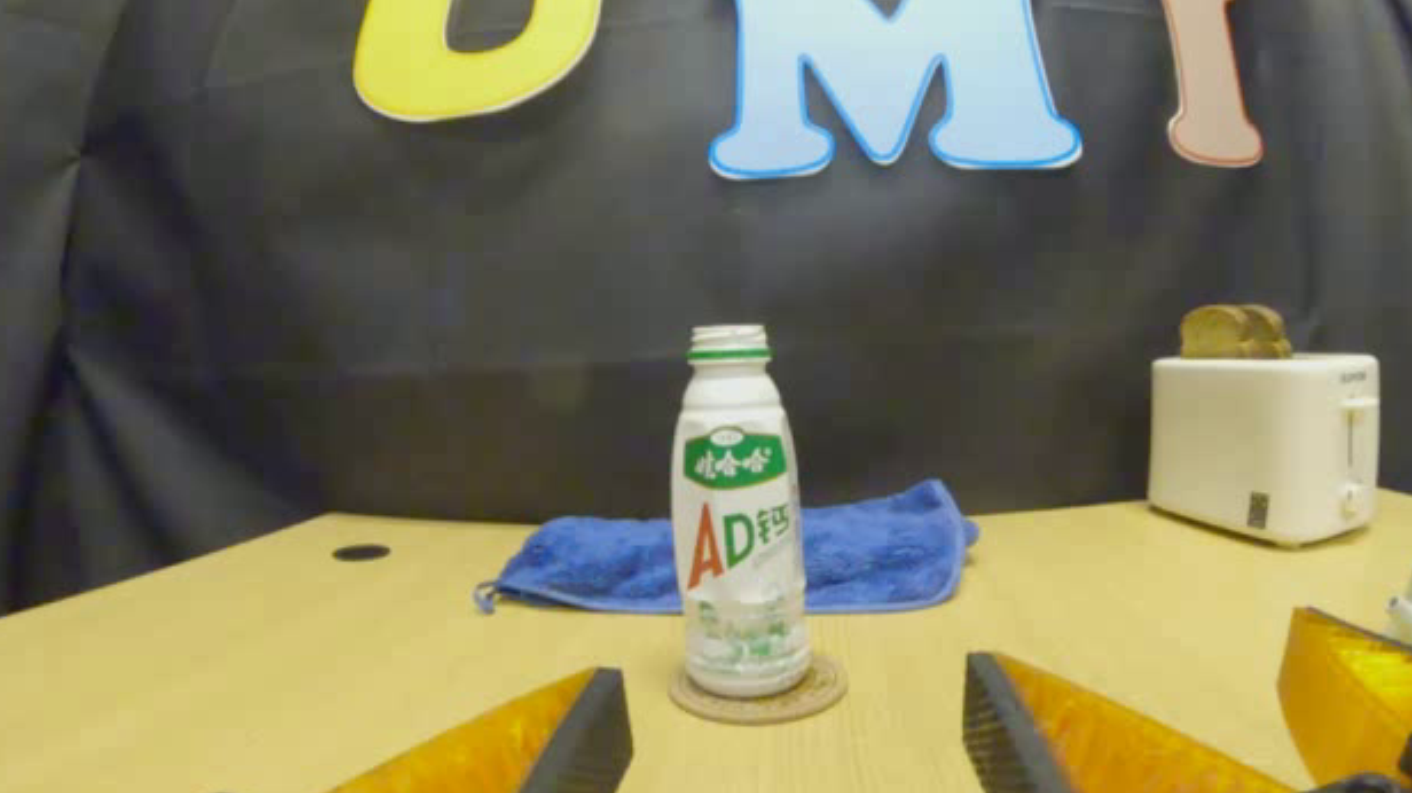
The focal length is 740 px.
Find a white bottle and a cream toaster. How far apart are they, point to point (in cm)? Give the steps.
White bottle: at (743, 516), depth ≈ 33.9 cm
Cream toaster: at (1268, 441), depth ≈ 52.6 cm
Offset across the image ≈ 42.1 cm
Depth offset = 52.6 - 33.9 = 18.7 cm
Distance = √(offset across the image² + depth offset²) = √(42.1² + 18.7²) = 46.1 cm
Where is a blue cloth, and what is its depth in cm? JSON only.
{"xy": [842, 553], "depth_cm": 53.8}
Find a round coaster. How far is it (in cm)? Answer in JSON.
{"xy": [775, 709], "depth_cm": 33.6}
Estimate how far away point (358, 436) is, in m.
0.71
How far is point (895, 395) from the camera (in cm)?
71.1
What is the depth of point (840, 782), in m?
0.27
